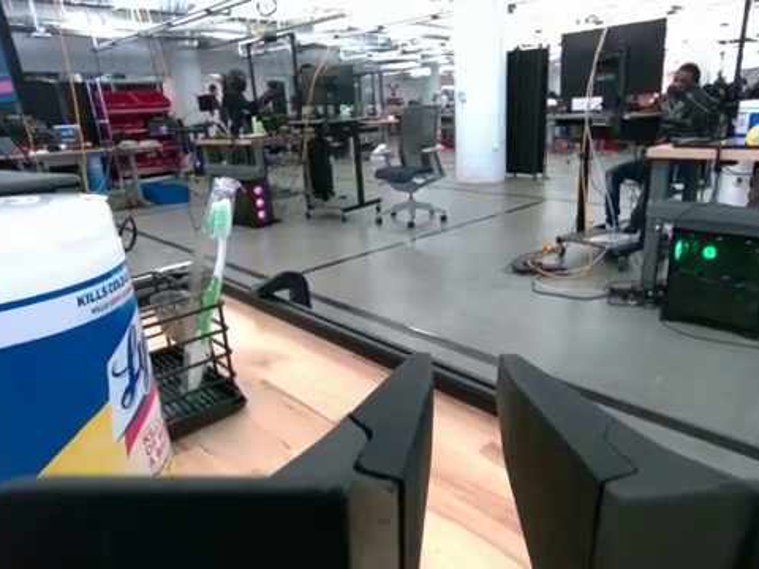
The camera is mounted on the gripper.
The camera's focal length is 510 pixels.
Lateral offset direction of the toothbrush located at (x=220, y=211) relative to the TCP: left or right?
Left.
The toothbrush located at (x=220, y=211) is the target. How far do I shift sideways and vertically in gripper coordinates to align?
Left 6.5 inches / down 1.2 inches.
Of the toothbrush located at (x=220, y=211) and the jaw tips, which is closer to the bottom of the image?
The jaw tips.
